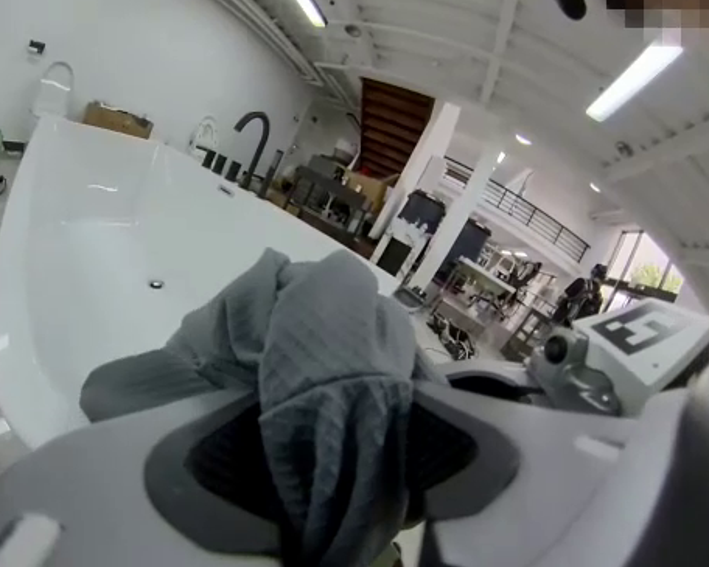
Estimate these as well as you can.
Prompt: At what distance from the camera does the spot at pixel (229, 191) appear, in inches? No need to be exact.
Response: Around 30 inches.

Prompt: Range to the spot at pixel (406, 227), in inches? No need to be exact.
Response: I'd say 98 inches.

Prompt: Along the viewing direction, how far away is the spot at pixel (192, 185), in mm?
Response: 801 millimeters from the camera.

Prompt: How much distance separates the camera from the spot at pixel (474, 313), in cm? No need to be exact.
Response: It's about 290 centimeters away.

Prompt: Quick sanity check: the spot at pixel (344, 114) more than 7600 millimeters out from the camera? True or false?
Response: False

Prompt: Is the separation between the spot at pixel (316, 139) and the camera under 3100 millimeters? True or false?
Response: False

